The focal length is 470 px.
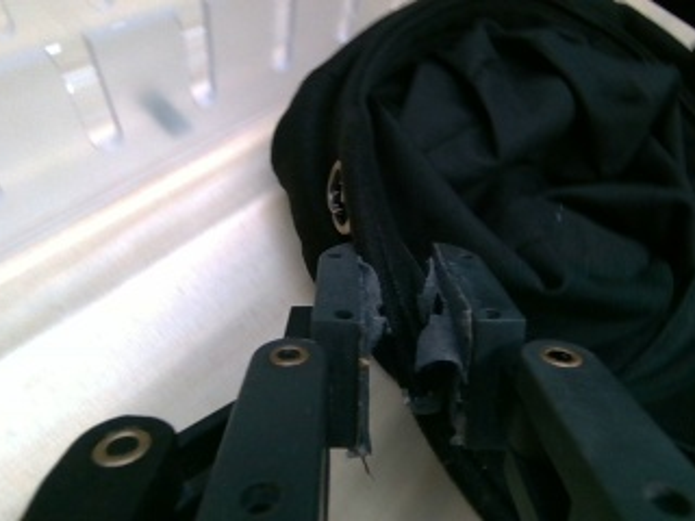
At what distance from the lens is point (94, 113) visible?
144mm

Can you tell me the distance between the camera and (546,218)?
0.581 feet

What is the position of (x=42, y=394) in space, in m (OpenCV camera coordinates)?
(-0.091, 0.040, 0.142)

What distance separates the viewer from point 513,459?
70 mm

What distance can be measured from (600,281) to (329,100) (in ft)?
0.375

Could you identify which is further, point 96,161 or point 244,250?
point 244,250

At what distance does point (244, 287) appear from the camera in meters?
0.173

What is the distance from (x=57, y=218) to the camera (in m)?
0.163

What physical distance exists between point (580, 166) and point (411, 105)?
0.077 m

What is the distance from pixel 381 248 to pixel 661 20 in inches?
15.38

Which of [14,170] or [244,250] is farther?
[244,250]

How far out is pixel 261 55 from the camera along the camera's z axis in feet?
0.601

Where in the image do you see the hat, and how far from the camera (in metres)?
[548,163], 0.191 metres

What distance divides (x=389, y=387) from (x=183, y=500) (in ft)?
0.365

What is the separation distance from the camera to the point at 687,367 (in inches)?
6.48

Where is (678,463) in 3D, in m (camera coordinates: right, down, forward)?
(0.036, 0.022, 0.050)

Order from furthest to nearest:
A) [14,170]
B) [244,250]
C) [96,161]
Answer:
[244,250] → [96,161] → [14,170]

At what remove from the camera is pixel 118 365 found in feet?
0.493
